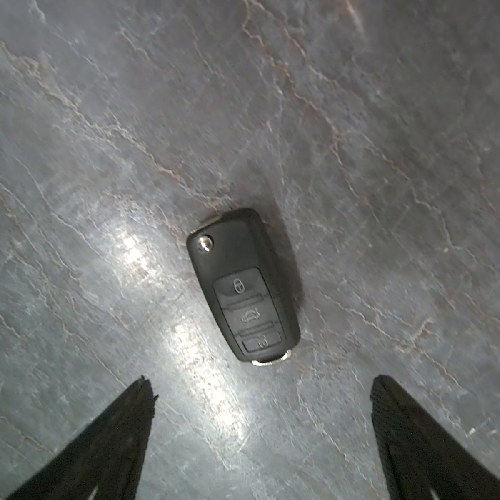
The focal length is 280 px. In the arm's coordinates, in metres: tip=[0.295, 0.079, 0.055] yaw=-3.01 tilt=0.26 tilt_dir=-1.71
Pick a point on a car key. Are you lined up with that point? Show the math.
Car key: pixel (231, 248)
Where the gripper would land: (258, 348)
Gap right in the image ≈ -0.010 m
Gap up in the image ≈ 0.043 m
Image right, in the arm's axes = (cos(yaw), sin(yaw)) = (cos(-3.01), sin(-3.01)) = (-0.991, -0.131)
Image up, in the arm's axes = (-sin(yaw), cos(yaw)) = (0.131, -0.991)
Move = gap right × image right + gap up × image up = -0.010 × (-0.991, -0.131) + 0.043 × (0.131, -0.991) = (0.016, -0.041) m
Goal = tip + move = (0.295, 0.079) + (0.016, -0.041) = (0.311, 0.038) m
Length of the move = √(0.016² + (-0.041)²) = 0.044 m
Lined up (within 0.02 m)? 0.044 ≥ 0.02, so no
